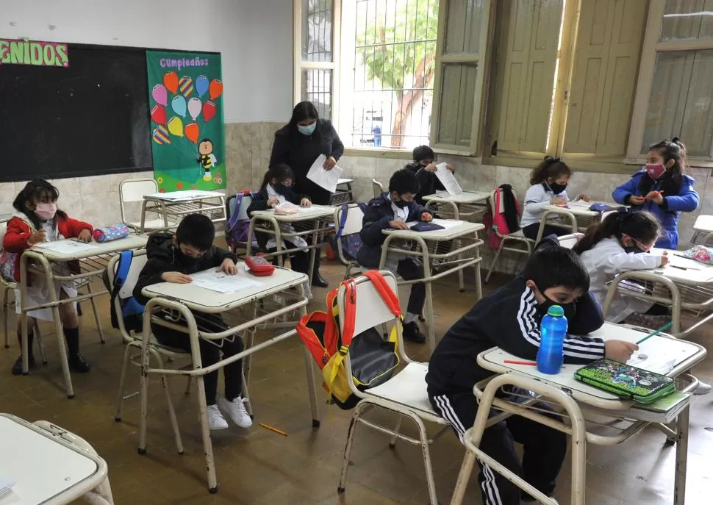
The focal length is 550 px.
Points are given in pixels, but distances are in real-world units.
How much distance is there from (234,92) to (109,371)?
13.6 feet

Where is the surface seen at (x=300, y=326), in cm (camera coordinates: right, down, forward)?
(-21, 27, 203)

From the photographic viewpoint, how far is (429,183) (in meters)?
5.19

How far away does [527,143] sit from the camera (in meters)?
4.90

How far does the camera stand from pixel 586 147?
4.67 metres

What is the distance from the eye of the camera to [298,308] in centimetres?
249

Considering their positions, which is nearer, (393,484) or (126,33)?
(393,484)

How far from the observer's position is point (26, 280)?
2.87 m

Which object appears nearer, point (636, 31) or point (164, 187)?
point (636, 31)

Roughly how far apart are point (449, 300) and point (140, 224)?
2.75m

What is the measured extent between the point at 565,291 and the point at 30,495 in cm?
143

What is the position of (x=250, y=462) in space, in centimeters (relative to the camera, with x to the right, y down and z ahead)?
(-45, 89, 233)

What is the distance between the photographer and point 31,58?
4.70 metres

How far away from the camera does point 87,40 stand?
16.6 ft

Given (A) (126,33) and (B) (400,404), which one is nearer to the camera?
(B) (400,404)

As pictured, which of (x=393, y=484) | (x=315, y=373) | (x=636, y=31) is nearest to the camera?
(x=393, y=484)

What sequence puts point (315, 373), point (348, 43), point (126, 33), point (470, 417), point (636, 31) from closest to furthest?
point (470, 417), point (315, 373), point (636, 31), point (126, 33), point (348, 43)

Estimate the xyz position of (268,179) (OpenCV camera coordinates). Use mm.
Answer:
(-675, -559, 4246)

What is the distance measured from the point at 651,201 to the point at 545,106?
1.37 meters

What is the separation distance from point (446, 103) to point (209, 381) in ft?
12.3

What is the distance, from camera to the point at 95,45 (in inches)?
201

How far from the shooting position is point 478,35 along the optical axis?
16.2 feet

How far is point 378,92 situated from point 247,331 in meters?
4.33
